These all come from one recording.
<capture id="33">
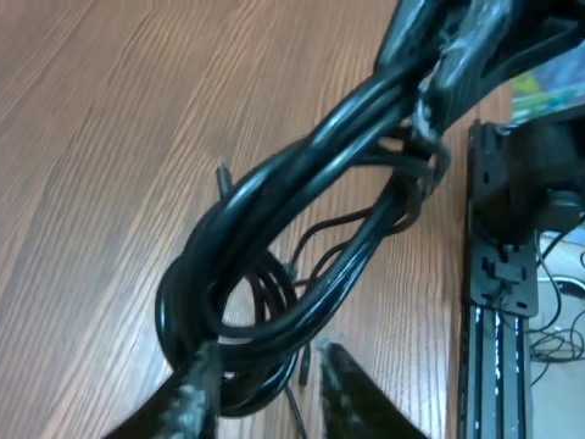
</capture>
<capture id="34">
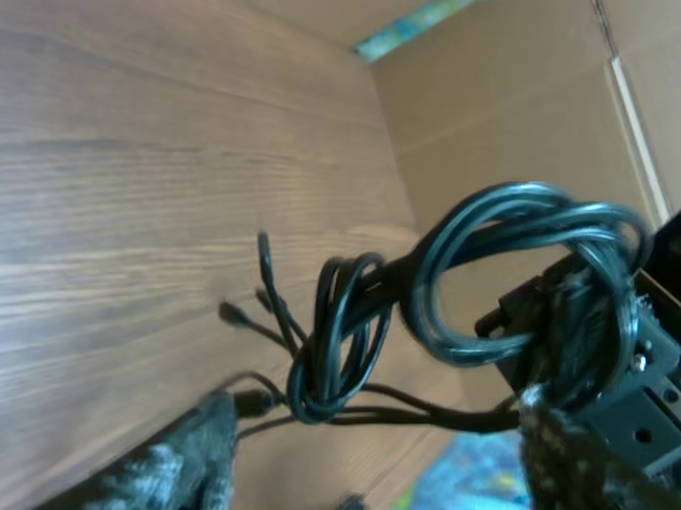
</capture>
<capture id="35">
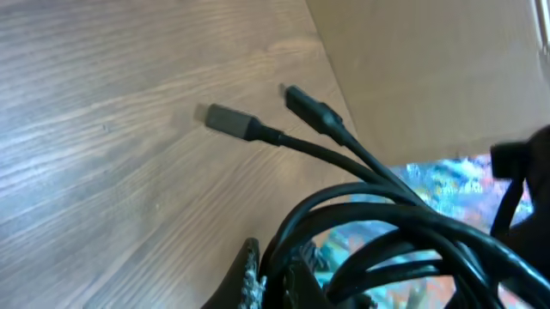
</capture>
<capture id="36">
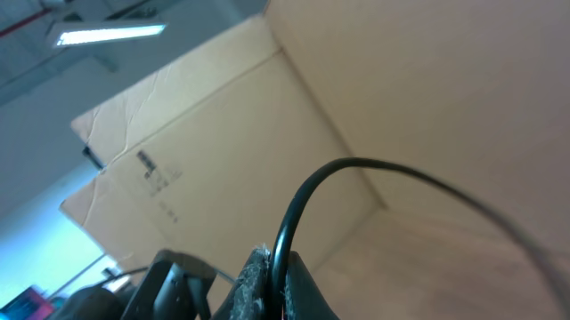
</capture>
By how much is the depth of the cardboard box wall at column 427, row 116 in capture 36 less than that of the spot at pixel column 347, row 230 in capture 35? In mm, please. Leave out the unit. 485
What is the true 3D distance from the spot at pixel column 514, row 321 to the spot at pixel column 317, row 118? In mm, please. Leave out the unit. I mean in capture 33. 325
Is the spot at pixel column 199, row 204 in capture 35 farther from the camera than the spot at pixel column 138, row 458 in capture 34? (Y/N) Y
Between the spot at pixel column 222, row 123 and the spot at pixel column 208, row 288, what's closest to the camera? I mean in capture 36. spot at pixel column 208, row 288
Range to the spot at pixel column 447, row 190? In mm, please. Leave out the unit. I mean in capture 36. 686
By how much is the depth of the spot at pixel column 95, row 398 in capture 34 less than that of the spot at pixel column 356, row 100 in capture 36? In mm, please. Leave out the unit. 323
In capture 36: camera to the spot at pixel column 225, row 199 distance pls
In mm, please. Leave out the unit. 903
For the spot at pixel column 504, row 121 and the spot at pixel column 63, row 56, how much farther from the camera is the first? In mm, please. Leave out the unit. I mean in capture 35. 335
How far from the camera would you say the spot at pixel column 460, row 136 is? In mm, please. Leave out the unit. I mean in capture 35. 702
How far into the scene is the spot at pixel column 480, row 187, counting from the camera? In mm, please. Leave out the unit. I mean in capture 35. 749
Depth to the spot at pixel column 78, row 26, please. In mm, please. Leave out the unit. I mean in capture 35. 322
